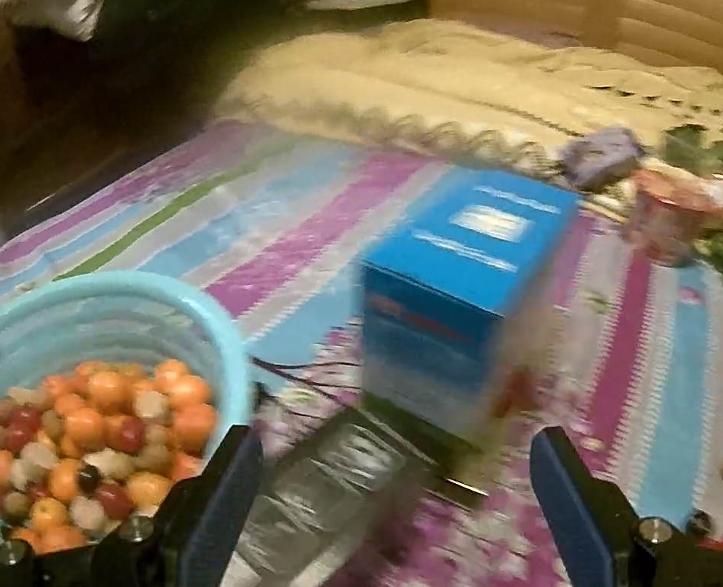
**Question:** Guess how far the spot at pixel column 570, row 492 is from the lens. (Unit: m)
**Answer:** Roughly 0.084 m.

**Question:** Report the depth value at the spot at pixel column 211, row 284. (Unit: m)
**Answer:** Roughly 0.551 m.

**Question:** What distance separates the spot at pixel column 211, row 284 from the spot at pixel column 412, row 47? (Unit: m)
**Answer:** Roughly 1.064 m.

**Question:** What distance is the spot at pixel column 356, row 482 from the camera at? (Unit: m)
**Answer:** Roughly 0.246 m.

**Question:** Give the depth of the spot at pixel column 138, row 347 relative to the camera. (Unit: m)
**Answer:** Roughly 0.424 m.

